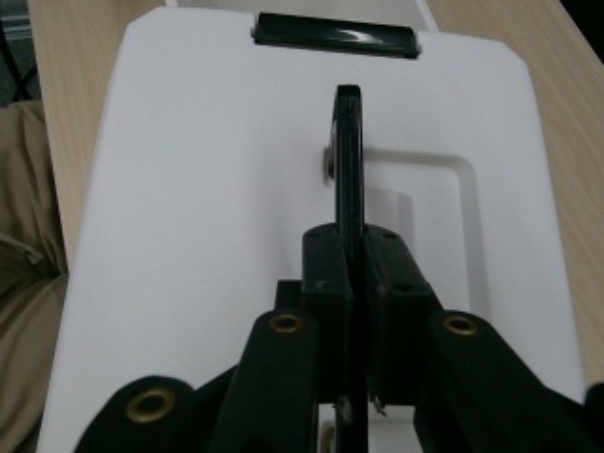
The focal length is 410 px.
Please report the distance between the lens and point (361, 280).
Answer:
9.3 centimeters
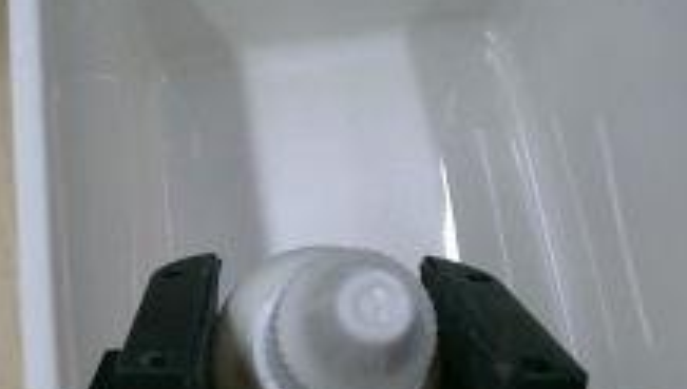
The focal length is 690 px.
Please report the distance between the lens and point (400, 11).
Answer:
28.9 centimeters
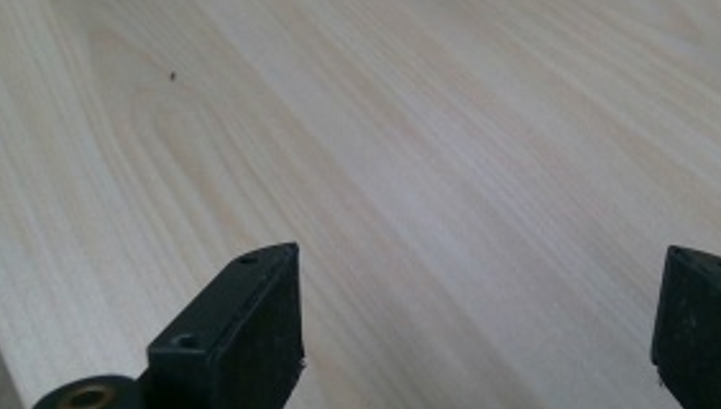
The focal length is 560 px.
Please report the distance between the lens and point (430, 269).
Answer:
15.6 centimeters
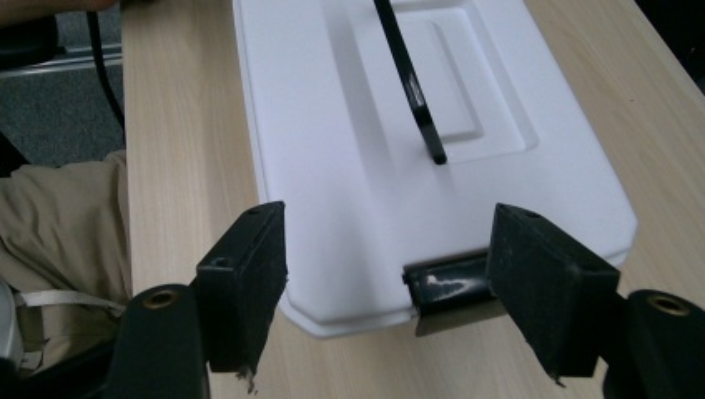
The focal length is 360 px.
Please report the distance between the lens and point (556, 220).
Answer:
17.3 centimeters
